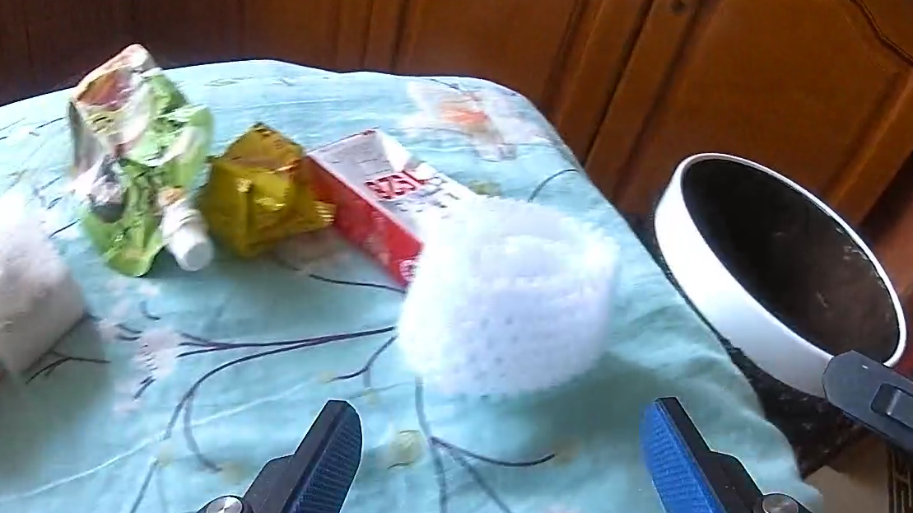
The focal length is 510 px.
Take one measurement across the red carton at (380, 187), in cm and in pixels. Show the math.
Physical size ≈ 5.1 cm
Opposite edges: (343, 236), (408, 152)
Apparent size = √((408 − 343)² + (236 − 152)²) = 106 px
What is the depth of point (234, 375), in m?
0.184
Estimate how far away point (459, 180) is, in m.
0.300
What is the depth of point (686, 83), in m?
0.671
